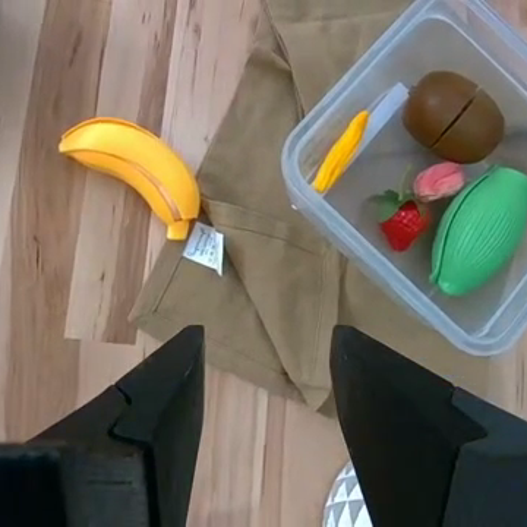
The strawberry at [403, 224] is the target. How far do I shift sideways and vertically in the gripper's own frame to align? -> The alignment correction needed for the strawberry at [403, 224] in the tool frame is 3.9 inches right and 0.9 inches down.
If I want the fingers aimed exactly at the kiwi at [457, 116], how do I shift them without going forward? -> In its own frame, the gripper should go toward the kiwi at [457, 116] by 5.2 inches right and 1.7 inches up.
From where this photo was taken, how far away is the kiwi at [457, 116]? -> In this image, the depth of the kiwi at [457, 116] is roughly 11.8 inches.
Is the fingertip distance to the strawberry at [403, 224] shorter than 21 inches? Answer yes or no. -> Yes.
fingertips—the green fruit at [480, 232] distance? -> The gap from the gripper tips to the green fruit at [480, 232] is around 9.5 inches.
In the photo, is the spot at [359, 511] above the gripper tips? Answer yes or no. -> No.
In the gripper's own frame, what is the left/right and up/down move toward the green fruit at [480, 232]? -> To line the gripper up with the green fruit at [480, 232] in its own frame, it should move 5.7 inches right and 1.0 inches down.
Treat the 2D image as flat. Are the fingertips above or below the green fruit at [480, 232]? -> In the 2D image, the fingertips are below the green fruit at [480, 232].
